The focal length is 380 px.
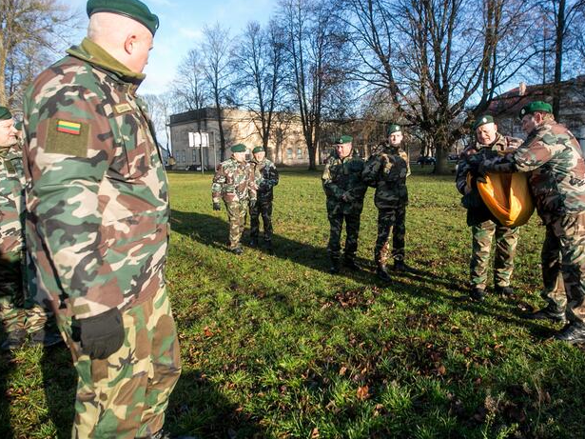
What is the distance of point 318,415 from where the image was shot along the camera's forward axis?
3007mm

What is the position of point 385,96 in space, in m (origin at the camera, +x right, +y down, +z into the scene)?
(6.51, -8.51, 25.98)

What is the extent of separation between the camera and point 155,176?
2.24 metres

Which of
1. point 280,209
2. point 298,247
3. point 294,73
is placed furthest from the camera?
point 294,73

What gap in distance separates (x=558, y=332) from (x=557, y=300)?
1.68ft

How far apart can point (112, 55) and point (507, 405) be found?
3623 mm

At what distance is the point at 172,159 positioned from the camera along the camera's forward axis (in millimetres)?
3131

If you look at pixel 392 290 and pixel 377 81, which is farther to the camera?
pixel 377 81

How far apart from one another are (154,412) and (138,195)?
1394mm

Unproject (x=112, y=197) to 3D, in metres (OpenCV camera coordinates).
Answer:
(-0.93, -0.11, 2.03)

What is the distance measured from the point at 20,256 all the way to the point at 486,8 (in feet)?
89.8

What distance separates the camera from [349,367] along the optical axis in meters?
3.62

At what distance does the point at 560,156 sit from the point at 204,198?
15.6 m

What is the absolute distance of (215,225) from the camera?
1131cm

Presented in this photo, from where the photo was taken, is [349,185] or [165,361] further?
[349,185]

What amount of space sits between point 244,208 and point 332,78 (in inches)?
827

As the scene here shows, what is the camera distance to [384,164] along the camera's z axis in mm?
6150

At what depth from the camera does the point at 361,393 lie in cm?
320

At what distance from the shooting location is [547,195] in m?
3.89

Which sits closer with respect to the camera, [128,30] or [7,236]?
[128,30]

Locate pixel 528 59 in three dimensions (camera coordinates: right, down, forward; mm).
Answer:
(15188, -10276, 23524)

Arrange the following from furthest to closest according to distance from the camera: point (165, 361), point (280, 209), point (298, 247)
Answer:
point (280, 209) → point (298, 247) → point (165, 361)

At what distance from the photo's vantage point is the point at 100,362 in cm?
203
